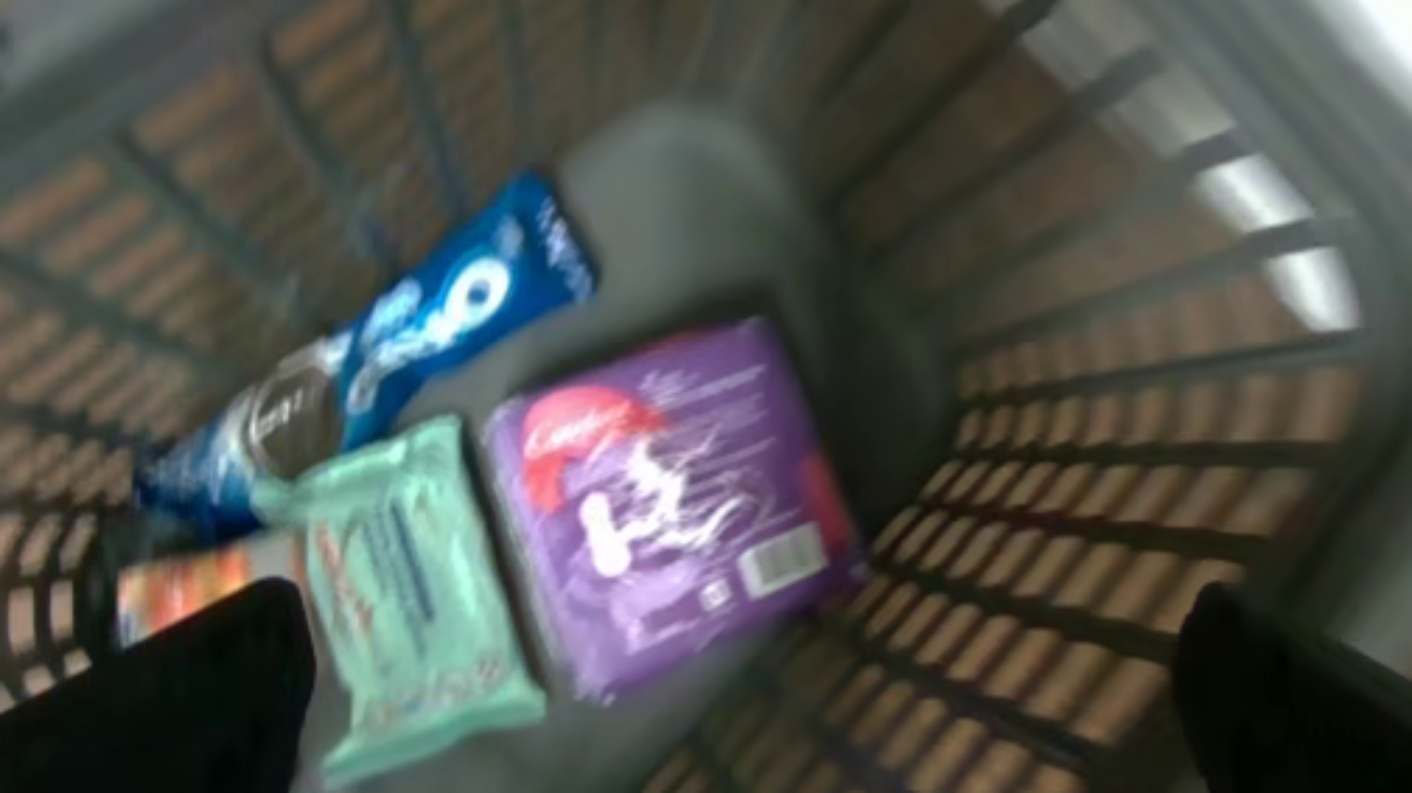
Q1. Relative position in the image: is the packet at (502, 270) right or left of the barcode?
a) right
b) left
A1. b)

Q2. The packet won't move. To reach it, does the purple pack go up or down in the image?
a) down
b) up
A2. b)

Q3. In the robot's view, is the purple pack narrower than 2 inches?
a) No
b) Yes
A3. a)

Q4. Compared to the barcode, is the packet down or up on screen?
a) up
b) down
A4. a)

